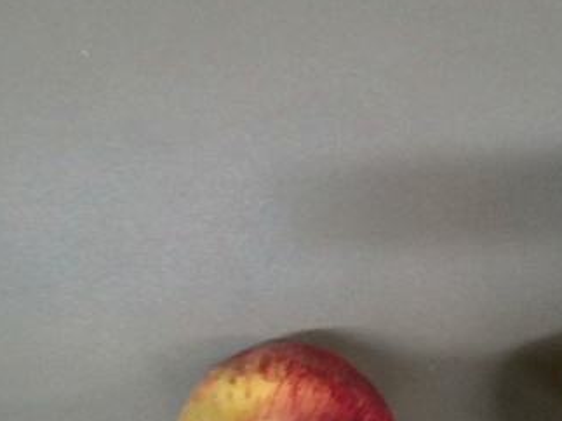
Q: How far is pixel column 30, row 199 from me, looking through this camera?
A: approx. 26.0cm
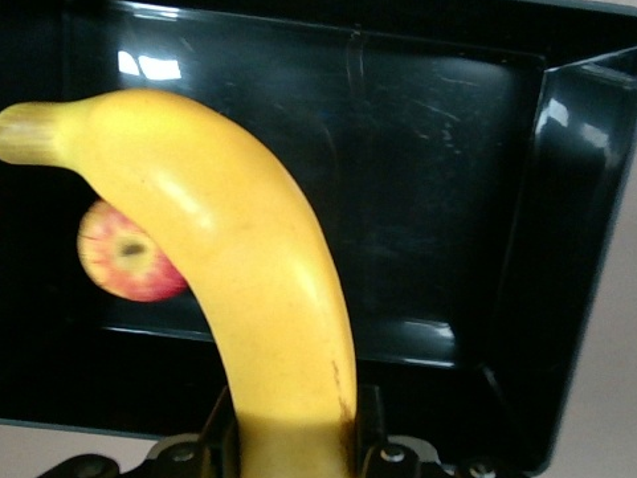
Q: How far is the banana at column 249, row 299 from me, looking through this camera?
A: approx. 12.2cm
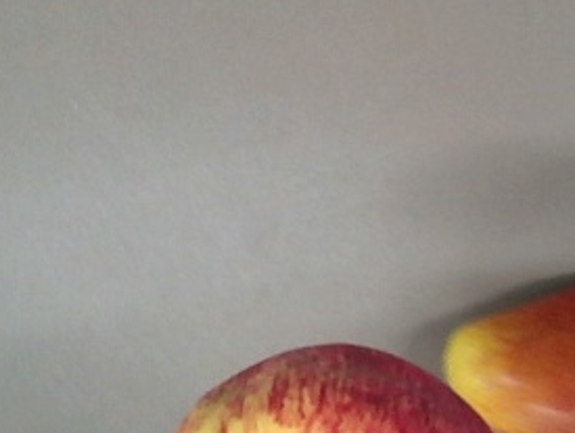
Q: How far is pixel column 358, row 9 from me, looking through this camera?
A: approx. 36.5cm
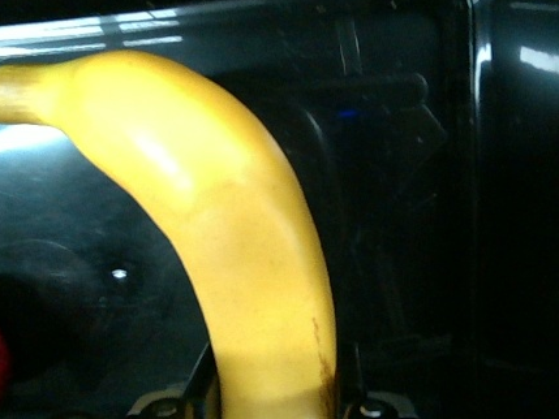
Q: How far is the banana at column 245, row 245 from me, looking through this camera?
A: approx. 12.4cm
